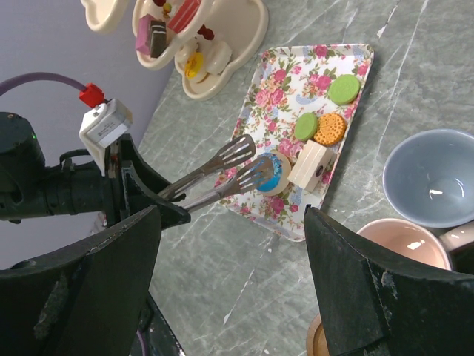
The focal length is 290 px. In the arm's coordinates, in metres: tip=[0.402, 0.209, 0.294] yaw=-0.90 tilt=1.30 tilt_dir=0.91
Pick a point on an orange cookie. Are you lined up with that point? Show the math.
Orange cookie: at (331, 127)
Going straight down, the gripper lands at: (387, 251)
Gap right in the image ≈ -0.043 m
Gap up in the image ≈ 0.171 m
Image right, in the arm's axes = (cos(yaw), sin(yaw)) = (cos(-0.90), sin(-0.90)) = (0.622, -0.783)
Image up, in the arm's axes = (-sin(yaw), cos(yaw)) = (0.783, 0.622)
Move = gap right * image right + gap up * image up = -0.043 * (0.622, -0.783) + 0.171 * (0.783, 0.622) = (0.107, 0.140) m
New position = tip + move = (0.402, 0.209) + (0.107, 0.140) = (0.509, 0.349) m
Distance to move = sqrt(0.107^2 + 0.140^2) = 0.176 m
Lined up (within 0.02 m)? 0.176 >= 0.02, so no
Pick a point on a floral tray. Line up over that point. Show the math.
Floral tray: at (292, 79)
Going straight down, the gripper lands at: (387, 251)
Gap right in the image ≈ -0.104 m
Gap up in the image ≈ 0.287 m
Image right, in the arm's axes = (cos(yaw), sin(yaw)) = (cos(-0.90), sin(-0.90)) = (0.622, -0.783)
Image up, in the arm's axes = (-sin(yaw), cos(yaw)) = (0.783, 0.622)
Move = gap right * image right + gap up * image up = -0.104 * (0.622, -0.783) + 0.287 * (0.783, 0.622) = (0.160, 0.260) m
New position = tip + move = (0.402, 0.209) + (0.160, 0.260) = (0.562, 0.469) m
Distance to move = sqrt(0.160^2 + 0.260^2) = 0.305 m
Lined up before moving (within 0.02 m)? 0.305 >= 0.02, so no
